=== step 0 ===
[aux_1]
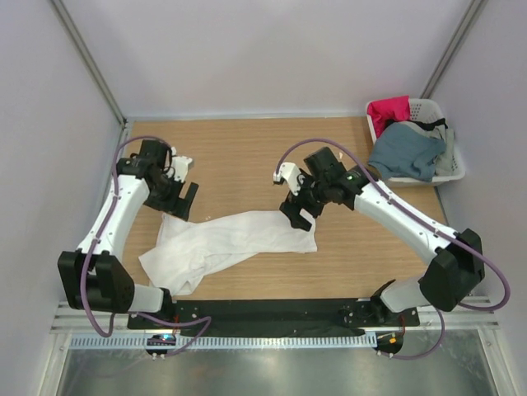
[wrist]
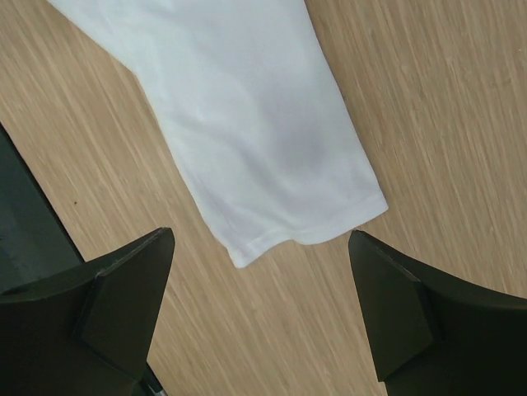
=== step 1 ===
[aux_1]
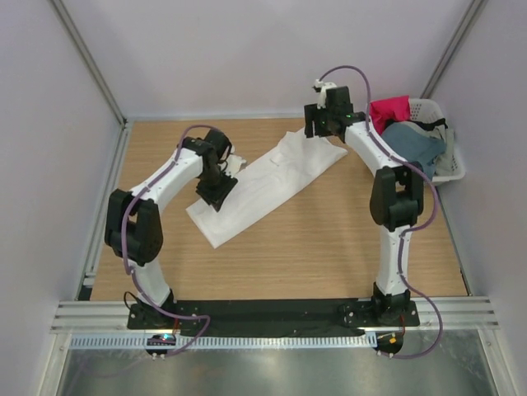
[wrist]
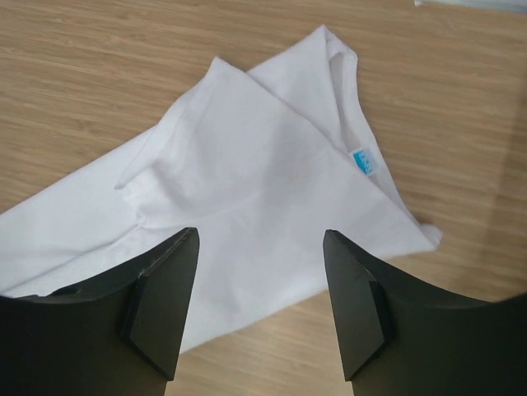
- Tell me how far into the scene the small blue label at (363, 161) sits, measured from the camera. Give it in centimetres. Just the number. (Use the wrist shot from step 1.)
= 27.4
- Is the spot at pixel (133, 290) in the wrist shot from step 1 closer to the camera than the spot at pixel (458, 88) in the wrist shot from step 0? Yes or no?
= Yes.
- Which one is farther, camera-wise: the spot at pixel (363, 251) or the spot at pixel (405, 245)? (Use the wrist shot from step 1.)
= spot at pixel (405, 245)
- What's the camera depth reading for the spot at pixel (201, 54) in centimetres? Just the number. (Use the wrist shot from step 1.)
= 29.5
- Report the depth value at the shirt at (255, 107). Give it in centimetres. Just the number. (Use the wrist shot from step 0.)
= 25.6
